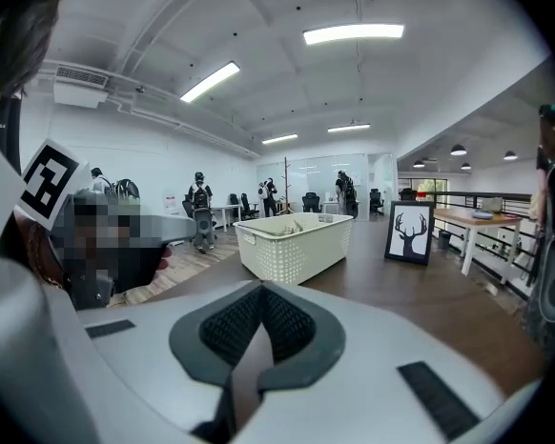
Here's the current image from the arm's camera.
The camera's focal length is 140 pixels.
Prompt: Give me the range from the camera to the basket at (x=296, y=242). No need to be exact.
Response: 0.32 metres

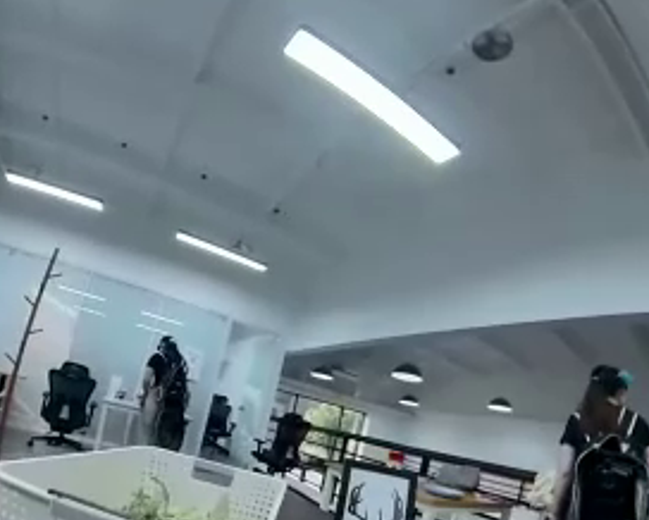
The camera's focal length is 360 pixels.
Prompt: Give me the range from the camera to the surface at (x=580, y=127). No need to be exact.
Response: 2.68 metres

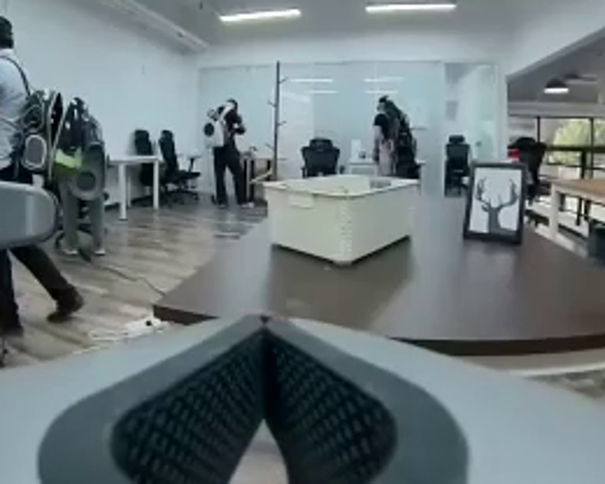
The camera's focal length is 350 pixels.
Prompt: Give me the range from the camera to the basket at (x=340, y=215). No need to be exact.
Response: 0.69 metres

